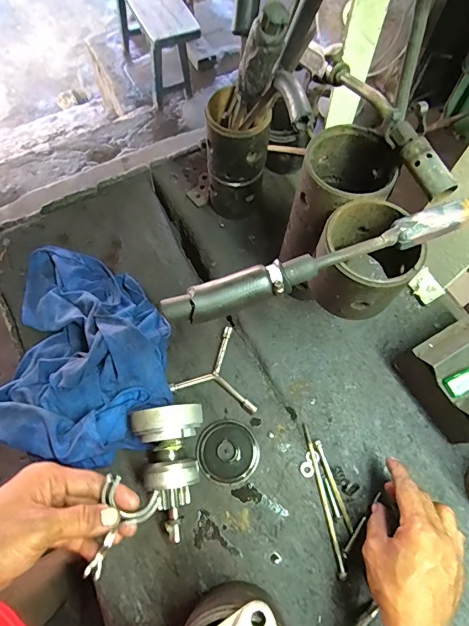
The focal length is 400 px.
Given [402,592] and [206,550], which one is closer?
[402,592]

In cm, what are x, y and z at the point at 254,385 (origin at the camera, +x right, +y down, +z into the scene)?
(2.7, 9.6, 53.2)

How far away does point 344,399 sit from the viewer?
0.52 m

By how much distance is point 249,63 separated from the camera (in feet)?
1.20

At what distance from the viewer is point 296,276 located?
12.62 inches

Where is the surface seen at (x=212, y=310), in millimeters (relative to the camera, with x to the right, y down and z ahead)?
(-17, -2, 313)

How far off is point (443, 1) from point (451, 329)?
1.70 metres

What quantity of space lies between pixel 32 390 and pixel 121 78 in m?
2.52

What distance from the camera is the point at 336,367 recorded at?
1.754ft

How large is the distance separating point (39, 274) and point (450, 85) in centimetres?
197.6

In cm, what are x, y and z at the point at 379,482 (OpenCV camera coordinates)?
(17.4, 20.3, 48.0)

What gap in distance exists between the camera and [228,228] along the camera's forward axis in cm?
64.1

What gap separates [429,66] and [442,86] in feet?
0.38

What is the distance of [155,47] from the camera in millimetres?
1880

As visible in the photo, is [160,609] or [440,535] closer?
[440,535]

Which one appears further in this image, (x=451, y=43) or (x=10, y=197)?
(x=10, y=197)

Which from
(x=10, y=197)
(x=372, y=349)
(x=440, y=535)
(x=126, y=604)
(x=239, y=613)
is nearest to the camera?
(x=239, y=613)

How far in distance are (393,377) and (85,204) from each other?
0.53m

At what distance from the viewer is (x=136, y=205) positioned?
0.64 meters

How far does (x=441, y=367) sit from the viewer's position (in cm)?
44.7

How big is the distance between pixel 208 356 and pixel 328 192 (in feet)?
0.89

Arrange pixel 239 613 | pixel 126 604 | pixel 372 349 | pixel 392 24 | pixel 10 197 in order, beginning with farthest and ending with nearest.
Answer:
pixel 10 197, pixel 392 24, pixel 372 349, pixel 126 604, pixel 239 613

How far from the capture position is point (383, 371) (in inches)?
21.08
